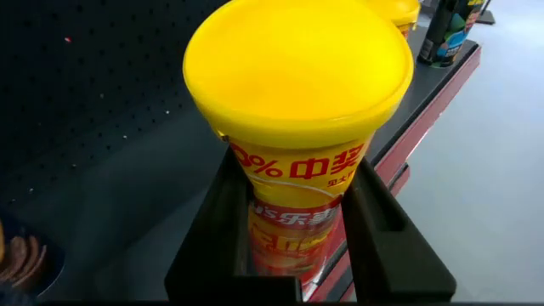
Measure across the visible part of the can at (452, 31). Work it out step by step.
Actual size ~ 6.9 cm
Edge pixels: (431, 22), (466, 37)
Apparent size = sqrt((466 - 431)**2 + (37 - 22)**2) = 38 px
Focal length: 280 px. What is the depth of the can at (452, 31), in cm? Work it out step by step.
Depth = focal length * actual size / apparent size = 280 * 6.9 / 38 = 50.8 cm
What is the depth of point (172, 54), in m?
0.402
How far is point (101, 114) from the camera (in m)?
0.368
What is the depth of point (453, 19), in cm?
48.4
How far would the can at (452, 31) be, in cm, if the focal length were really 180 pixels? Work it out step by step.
Depth = focal length * actual size / apparent size = 180 * 6.9 / 38 = 32.7 cm
